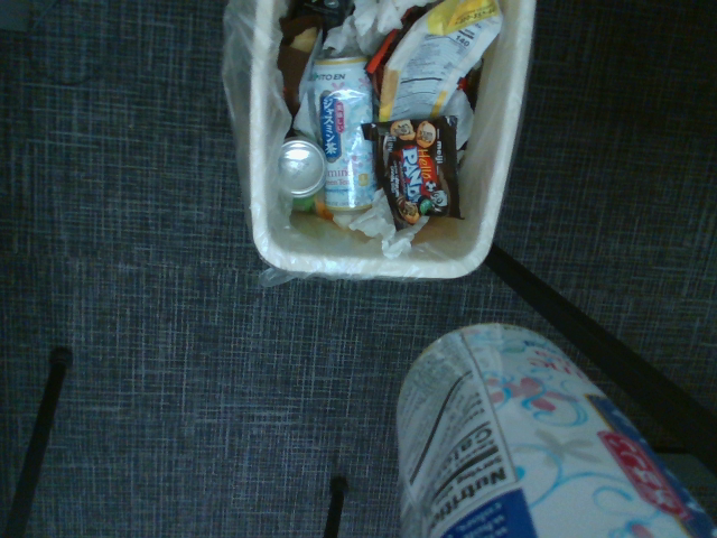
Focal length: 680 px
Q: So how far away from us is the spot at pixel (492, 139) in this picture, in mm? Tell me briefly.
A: The distance from the camera to the spot at pixel (492, 139) is 597 mm.
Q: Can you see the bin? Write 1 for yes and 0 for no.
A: 1
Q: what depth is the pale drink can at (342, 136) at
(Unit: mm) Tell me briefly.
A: Measured from the camera, the pale drink can at (342, 136) is 618 mm away.
